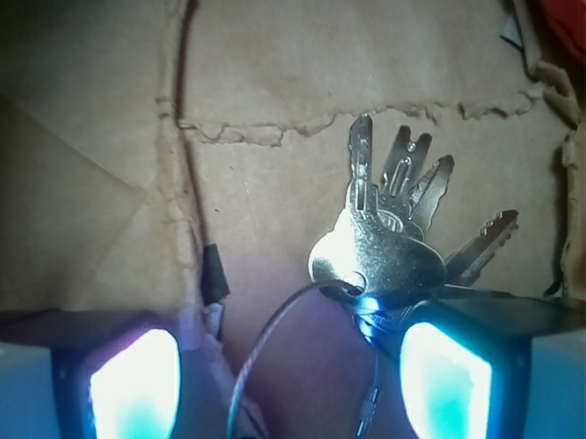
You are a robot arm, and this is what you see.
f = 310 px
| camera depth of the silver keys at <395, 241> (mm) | 80 |
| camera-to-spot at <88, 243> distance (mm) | 75 |
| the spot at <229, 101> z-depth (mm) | 80 |
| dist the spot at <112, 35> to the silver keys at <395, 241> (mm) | 95 |
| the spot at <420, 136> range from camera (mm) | 84 |
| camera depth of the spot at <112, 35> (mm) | 78 |
